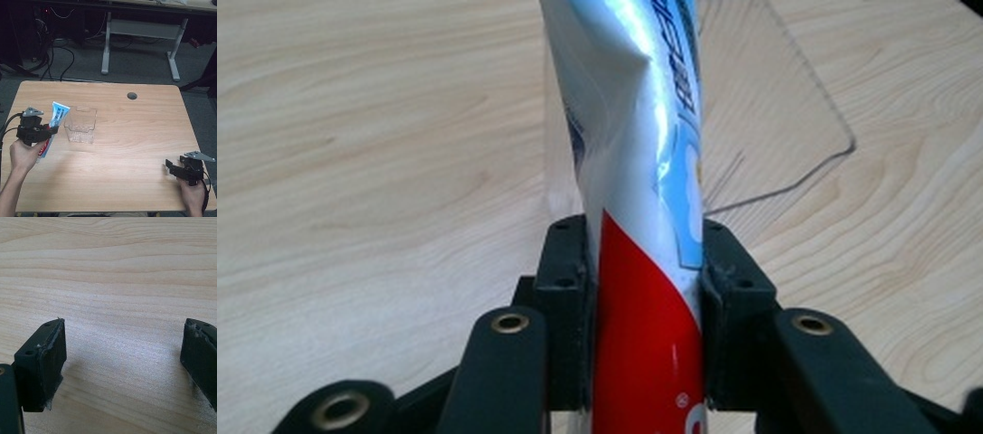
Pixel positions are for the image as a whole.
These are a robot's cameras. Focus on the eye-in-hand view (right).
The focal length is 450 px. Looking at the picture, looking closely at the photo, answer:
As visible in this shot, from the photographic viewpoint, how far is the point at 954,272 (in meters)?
0.30

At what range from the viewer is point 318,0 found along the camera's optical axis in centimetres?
32.2

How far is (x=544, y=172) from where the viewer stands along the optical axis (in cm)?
28.0

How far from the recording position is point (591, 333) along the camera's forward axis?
0.277 ft

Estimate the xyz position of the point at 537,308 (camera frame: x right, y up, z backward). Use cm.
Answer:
(-1.1, -1.6, -7.8)

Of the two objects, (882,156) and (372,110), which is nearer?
(372,110)

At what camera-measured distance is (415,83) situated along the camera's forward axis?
11.77 inches

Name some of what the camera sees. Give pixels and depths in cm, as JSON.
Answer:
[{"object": "box", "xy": [773, 114], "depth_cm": 22.4}, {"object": "tube", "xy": [638, 186], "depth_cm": 8.5}]

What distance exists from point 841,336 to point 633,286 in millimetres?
34

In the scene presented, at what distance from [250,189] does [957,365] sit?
41.3 cm

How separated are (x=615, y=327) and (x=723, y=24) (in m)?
0.20

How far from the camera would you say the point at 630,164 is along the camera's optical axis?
86 millimetres

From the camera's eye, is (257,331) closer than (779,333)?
No

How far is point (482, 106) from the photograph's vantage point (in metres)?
0.30

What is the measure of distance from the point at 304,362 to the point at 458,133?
6.08 inches

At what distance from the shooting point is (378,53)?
12.09 inches

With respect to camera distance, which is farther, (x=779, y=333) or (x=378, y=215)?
(x=378, y=215)

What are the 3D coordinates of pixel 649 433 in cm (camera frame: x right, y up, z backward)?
(0.8, -3.5, -7.2)
